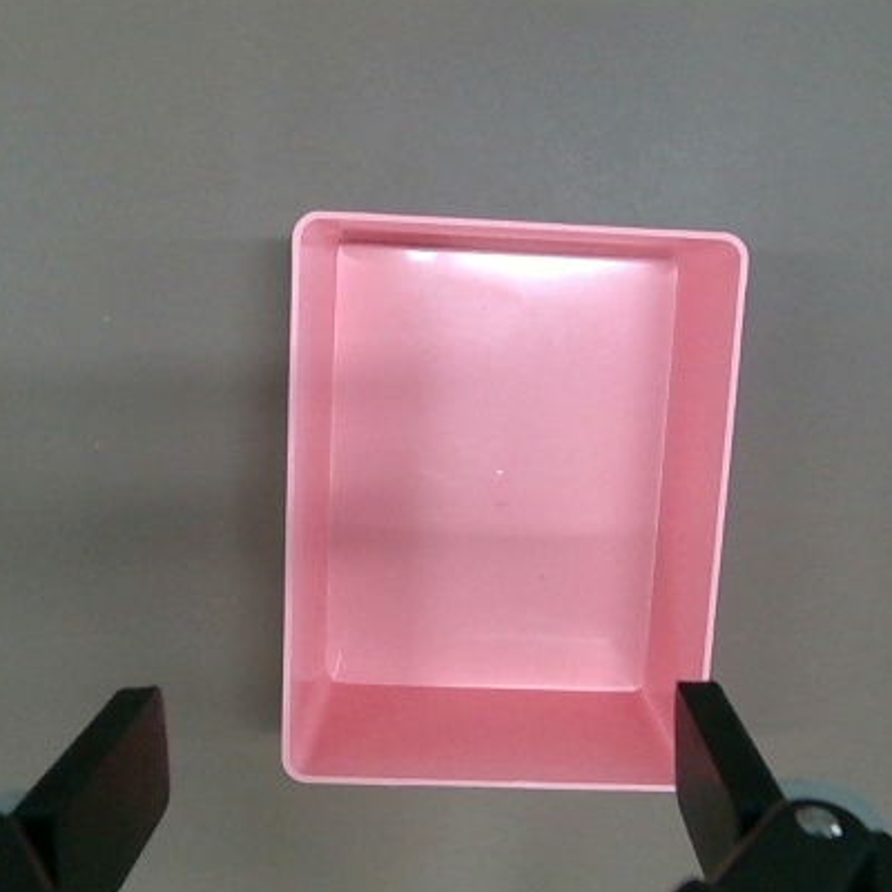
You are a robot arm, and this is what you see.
### Along the tool's pointing axis, how far past the tip is the pink bin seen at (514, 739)? Tell me briefly.
Still 34.9 cm.

### The pink bin — how much sideways and how much up or down to line up? Tell me briefly.
Go 3.6 cm to the right and 20.2 cm down.

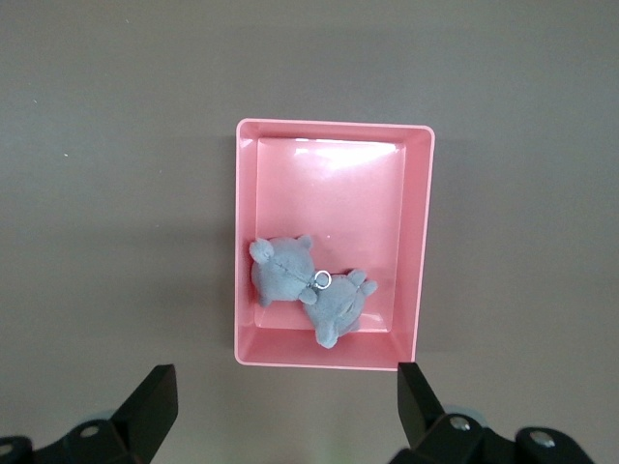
### Along the tool's pointing axis, how far past the tip is the pink bin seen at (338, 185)? Tell me briefly.
Still 40.7 cm.

### The pink bin — how much sideways and how much up or down to line up? Tell me briefly.
Go 5.4 cm to the right and 8.5 cm up.

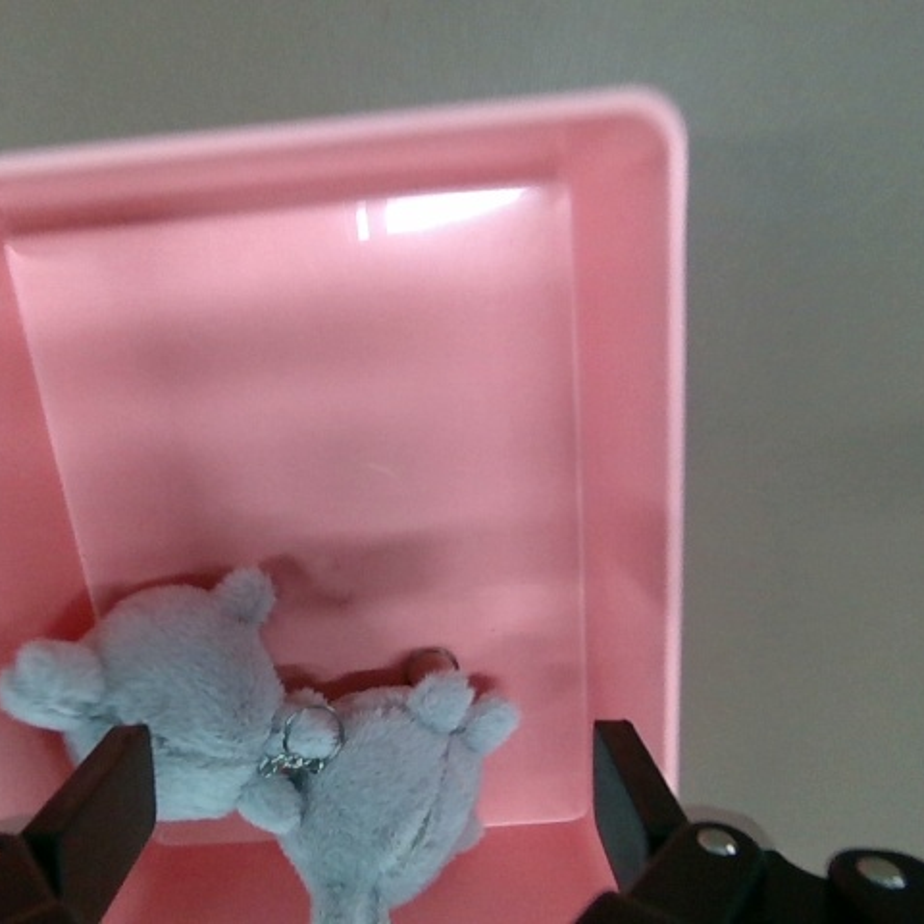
### Along the tool's pointing axis, how far past the tip is the bears seen at (264, 742)? Tell me briefly.
Still 11.6 cm.

### The bears seen at (264, 742) — how much sideways and how much up or down to line up? Tell me briefly.
Go 4.9 cm to the left and 6.0 cm down.

